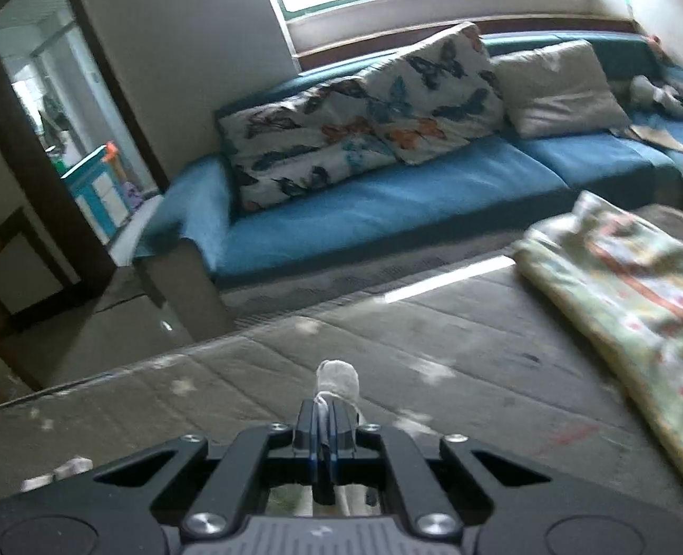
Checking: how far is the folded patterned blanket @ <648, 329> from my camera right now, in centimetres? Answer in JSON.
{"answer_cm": 22.8}
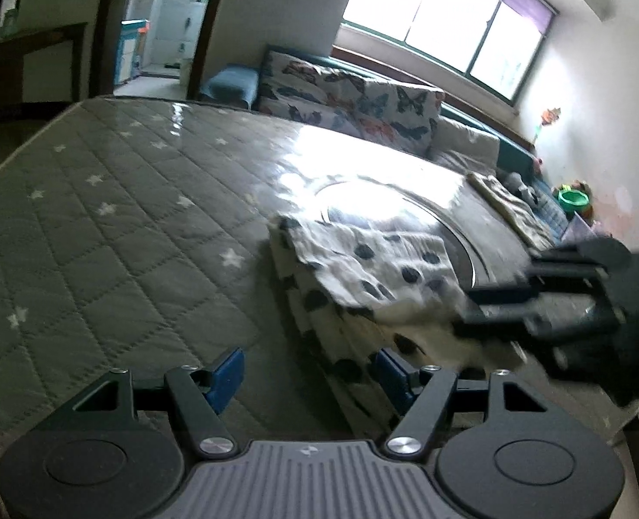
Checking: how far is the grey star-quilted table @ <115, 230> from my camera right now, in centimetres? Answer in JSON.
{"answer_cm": 26.4}
